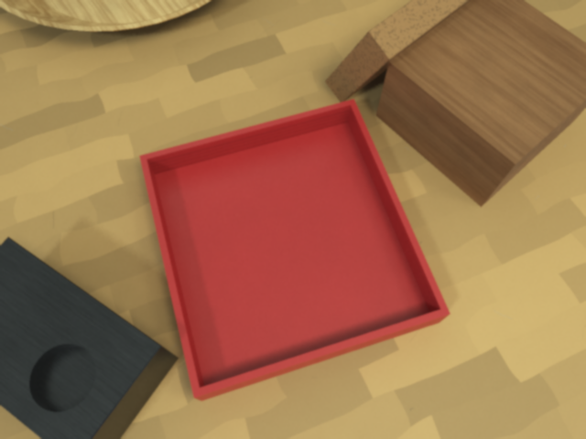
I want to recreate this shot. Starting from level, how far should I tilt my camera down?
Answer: 66°
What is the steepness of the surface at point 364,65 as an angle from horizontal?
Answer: 90°
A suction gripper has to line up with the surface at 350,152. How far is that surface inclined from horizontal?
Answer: 0°
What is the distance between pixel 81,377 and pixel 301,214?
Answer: 14 centimeters
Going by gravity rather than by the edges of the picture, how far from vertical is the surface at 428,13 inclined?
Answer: 67°
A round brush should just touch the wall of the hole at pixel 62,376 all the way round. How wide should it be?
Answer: 3 centimeters
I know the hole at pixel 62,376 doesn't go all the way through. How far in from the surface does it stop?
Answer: 1 centimeter
